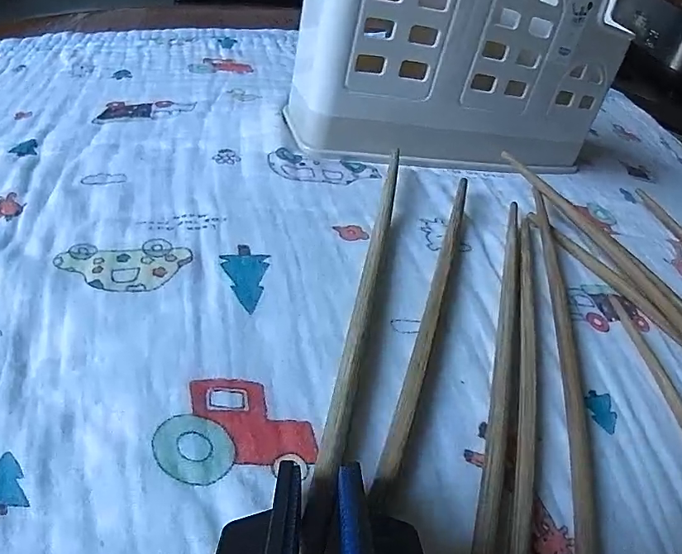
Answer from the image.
Question: Tell which is farther away: pixel [582, 173] or pixel [408, 397].
(A) pixel [582, 173] (B) pixel [408, 397]
Answer: A

Question: Tell which is farther away: pixel [544, 145] or pixel [254, 267].
(A) pixel [254, 267] (B) pixel [544, 145]
Answer: B

Question: Tell which is farther away: pixel [261, 140] or pixel [531, 295].
(A) pixel [261, 140] (B) pixel [531, 295]
Answer: A

